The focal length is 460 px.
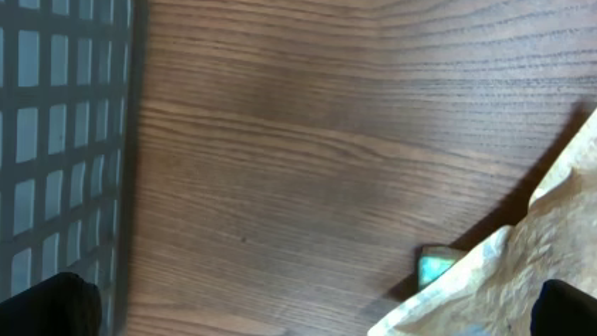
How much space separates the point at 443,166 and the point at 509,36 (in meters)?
0.098

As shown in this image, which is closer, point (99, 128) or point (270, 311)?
point (99, 128)

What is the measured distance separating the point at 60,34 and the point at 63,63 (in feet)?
0.049

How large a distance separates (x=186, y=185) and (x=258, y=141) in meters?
0.070

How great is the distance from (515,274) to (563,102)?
0.120m

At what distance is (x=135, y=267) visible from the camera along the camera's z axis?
390mm

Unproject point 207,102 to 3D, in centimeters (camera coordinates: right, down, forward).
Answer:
(-6.9, -5.0, 35.0)

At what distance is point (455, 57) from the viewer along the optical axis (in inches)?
12.10

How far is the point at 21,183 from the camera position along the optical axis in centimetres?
22.4

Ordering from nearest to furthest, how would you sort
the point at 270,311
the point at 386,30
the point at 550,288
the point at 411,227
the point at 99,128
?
the point at 550,288 < the point at 99,128 < the point at 386,30 < the point at 411,227 < the point at 270,311

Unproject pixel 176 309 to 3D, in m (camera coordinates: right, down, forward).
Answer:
(-0.100, 0.116, 0.390)

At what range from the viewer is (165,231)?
378 mm

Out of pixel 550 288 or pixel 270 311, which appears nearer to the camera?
pixel 550 288

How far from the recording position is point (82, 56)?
257mm

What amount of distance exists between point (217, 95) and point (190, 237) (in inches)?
4.56

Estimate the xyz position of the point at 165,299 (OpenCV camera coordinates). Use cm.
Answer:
(-11.0, 10.8, 39.0)

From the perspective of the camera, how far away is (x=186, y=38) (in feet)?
1.130

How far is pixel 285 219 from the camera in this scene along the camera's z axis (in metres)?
0.355

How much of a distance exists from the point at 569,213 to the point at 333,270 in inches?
6.62

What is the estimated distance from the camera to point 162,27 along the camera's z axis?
347mm

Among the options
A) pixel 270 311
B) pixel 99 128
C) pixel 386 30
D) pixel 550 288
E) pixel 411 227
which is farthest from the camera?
pixel 270 311

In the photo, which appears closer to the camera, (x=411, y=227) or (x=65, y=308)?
(x=65, y=308)

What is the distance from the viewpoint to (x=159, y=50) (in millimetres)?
351
